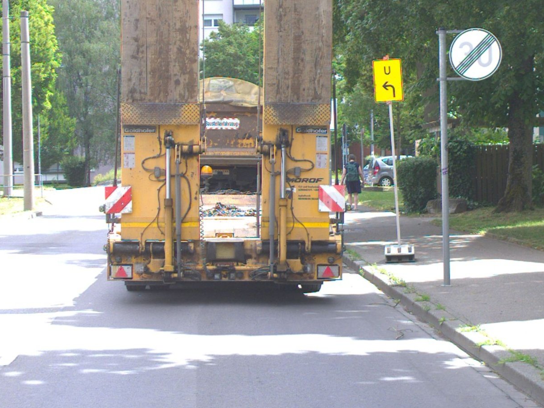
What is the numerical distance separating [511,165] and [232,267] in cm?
2430

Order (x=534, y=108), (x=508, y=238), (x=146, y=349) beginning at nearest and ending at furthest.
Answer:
(x=146, y=349)
(x=508, y=238)
(x=534, y=108)

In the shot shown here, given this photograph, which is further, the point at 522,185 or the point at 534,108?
the point at 522,185

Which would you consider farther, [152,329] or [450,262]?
[450,262]

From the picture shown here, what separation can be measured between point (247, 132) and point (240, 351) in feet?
47.7

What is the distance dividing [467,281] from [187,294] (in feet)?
11.0

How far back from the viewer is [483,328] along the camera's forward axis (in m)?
13.7

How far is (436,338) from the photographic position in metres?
13.8

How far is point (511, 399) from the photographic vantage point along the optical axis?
10.2 m

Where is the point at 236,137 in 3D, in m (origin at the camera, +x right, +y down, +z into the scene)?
(-0.62, -1.16, 27.01)

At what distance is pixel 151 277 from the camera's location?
1610 cm

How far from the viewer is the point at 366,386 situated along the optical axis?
1072cm

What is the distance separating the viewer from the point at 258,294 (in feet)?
60.1

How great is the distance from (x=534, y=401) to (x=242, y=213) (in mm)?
9795

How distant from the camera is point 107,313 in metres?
15.8

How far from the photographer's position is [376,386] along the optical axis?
10.7 metres

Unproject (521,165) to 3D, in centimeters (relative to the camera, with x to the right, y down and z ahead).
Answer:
(639, -98, 3948)

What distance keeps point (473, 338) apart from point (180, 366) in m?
2.88

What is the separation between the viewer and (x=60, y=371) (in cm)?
1133

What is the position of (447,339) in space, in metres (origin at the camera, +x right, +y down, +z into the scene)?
(1.58, 1.20, 13.88)

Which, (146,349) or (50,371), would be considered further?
(146,349)

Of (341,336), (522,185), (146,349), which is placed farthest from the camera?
(522,185)

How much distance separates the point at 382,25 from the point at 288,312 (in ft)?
37.1
